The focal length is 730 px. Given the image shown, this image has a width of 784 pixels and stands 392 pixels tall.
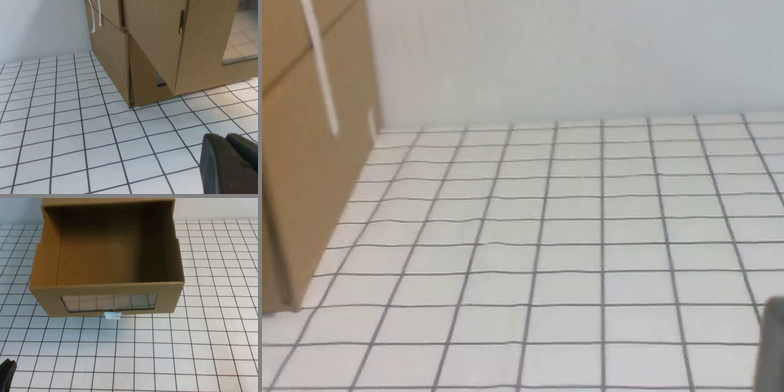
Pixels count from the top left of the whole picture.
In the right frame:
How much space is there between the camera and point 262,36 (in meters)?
0.45

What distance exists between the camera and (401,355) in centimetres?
43.6

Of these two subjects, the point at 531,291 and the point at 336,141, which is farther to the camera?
the point at 336,141

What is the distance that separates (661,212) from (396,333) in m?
0.23

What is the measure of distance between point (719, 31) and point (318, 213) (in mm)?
415

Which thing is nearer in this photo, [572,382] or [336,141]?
[572,382]

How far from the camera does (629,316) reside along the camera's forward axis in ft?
1.49

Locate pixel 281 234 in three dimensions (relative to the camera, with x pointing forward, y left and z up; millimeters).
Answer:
(462, 151, -24)

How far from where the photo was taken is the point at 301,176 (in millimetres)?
504

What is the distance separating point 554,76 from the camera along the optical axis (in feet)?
2.42

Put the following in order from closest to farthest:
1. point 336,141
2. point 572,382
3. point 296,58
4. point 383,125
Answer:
point 572,382 < point 296,58 < point 336,141 < point 383,125

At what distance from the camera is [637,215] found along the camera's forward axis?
1.858 ft

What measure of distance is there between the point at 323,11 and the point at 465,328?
11.15 inches

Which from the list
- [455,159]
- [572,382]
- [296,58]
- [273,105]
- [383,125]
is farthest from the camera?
[383,125]

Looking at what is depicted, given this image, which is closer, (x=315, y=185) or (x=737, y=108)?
(x=315, y=185)

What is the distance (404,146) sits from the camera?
0.72 meters

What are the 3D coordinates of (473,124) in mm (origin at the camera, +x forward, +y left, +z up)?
(766, 52, 75)

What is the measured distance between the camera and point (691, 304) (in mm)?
460

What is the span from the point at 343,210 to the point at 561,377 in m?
0.28

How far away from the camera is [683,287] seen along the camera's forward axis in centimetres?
47.7

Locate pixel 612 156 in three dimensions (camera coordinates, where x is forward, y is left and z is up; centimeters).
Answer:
(66.6, -8.2, 3.6)

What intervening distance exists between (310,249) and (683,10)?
0.41 metres
